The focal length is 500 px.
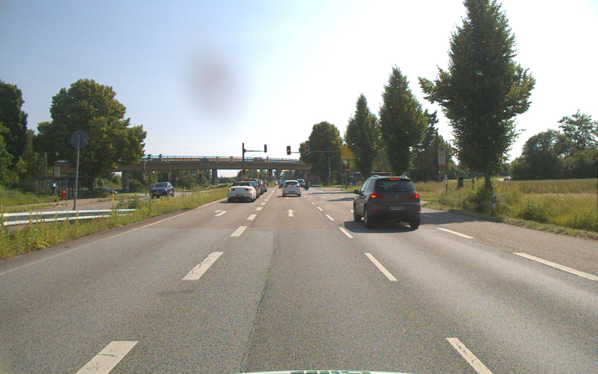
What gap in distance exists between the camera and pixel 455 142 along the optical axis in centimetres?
2754

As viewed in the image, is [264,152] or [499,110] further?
[264,152]

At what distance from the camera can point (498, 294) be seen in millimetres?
6940

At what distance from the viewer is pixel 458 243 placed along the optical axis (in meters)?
12.7

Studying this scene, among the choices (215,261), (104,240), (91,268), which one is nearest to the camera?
(91,268)

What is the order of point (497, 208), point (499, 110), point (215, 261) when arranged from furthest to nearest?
point (499, 110), point (497, 208), point (215, 261)

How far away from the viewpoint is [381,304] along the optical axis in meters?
6.38

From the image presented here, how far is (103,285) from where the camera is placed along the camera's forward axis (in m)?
7.40

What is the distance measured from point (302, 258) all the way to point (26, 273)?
194 inches

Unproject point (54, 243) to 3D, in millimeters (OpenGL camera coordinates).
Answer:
(-6061, -1373, -12219)

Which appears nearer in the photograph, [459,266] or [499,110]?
[459,266]

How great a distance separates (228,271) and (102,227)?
837 cm

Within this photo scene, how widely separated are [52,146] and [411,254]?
59.6 meters

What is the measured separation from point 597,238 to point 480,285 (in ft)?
26.6

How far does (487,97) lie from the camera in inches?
1052

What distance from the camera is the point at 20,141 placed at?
57.1 metres

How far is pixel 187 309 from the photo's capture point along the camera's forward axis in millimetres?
6028

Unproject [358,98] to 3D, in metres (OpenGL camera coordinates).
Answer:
(7.20, 10.64, -66.16)

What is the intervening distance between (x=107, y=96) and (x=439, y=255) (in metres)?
61.4

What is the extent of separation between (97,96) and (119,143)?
6.12 meters

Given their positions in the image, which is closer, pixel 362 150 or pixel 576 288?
pixel 576 288

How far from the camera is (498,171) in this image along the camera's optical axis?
27.2 metres

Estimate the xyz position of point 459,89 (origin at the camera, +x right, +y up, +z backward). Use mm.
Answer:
(8410, 4882, -27211)
